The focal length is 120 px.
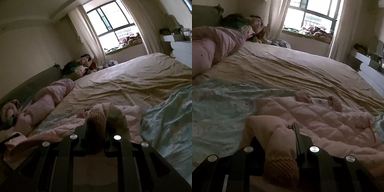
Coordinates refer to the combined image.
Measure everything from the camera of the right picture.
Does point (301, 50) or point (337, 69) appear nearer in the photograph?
point (337, 69)

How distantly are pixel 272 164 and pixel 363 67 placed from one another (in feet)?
8.537

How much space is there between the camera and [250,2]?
2036 millimetres

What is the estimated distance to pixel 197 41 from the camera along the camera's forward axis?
1.719 feet

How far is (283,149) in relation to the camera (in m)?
0.071

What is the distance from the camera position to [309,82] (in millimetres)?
771

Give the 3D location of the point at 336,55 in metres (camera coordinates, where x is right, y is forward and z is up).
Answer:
(1.172, 2.593, 0.975)

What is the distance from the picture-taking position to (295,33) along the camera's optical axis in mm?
2522

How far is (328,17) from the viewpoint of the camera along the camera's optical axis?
278.7 cm

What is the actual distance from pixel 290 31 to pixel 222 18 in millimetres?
1571

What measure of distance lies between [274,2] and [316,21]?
147.9cm

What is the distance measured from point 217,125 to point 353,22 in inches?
126.29

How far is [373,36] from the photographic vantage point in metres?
2.255

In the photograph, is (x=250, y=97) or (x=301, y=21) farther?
(x=301, y=21)

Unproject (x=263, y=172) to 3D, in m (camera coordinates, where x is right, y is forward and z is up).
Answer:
(-0.015, 0.063, -0.048)

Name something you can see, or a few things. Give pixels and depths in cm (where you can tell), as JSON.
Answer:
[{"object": "pink quilted jacket", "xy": [319, 116], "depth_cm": 38.9}, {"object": "window", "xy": [311, 8]}, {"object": "bed", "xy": [290, 72], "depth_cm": 85.8}]

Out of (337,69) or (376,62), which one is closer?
(337,69)

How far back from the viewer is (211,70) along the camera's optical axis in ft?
2.121
